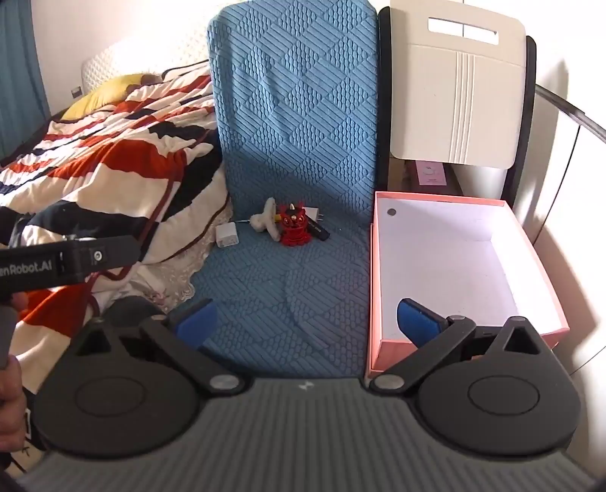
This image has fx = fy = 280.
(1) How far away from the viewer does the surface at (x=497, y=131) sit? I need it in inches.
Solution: Around 15.8 in.
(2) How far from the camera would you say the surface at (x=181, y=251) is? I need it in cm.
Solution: Around 49.1 cm.
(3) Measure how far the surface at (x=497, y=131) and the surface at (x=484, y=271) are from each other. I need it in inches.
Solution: Around 10.7 in.
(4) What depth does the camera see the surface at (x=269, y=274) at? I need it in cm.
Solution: Around 52.1 cm.
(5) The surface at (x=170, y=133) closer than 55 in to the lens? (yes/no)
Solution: Yes.
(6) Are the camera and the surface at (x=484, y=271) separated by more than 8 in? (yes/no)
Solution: Yes.
